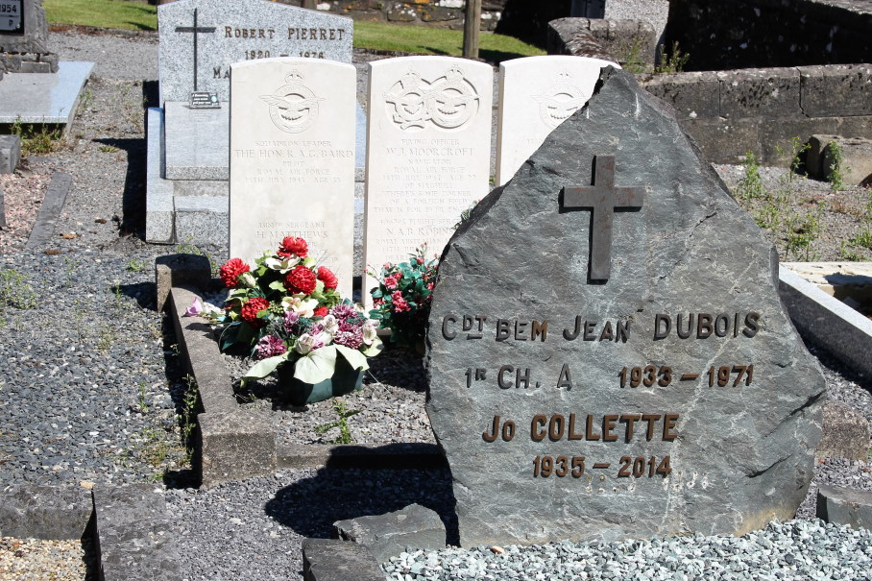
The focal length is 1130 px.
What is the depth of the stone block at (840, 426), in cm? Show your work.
Edges: (839, 400), (839, 458)
Actual size ≈ 24.6 cm
Size in the image = 458 - 400 = 58 px
Depth = focal length × actual size / size in the image = 1130 × 24.6 / 58 = 479.3 cm
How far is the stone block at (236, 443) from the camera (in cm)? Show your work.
Edges: (198, 444), (276, 444)
Actual size ≈ 29.8 cm
Size in the image = 276 - 198 = 78 px
Depth = focal length × actual size / size in the image = 1130 × 29.8 / 78 = 431.7 cm
